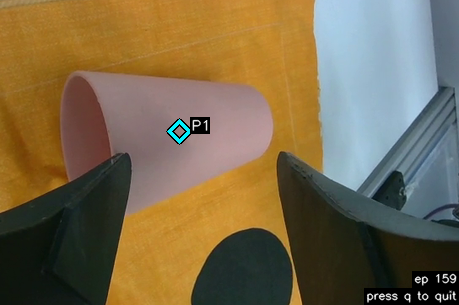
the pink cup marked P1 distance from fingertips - 1.4 in.
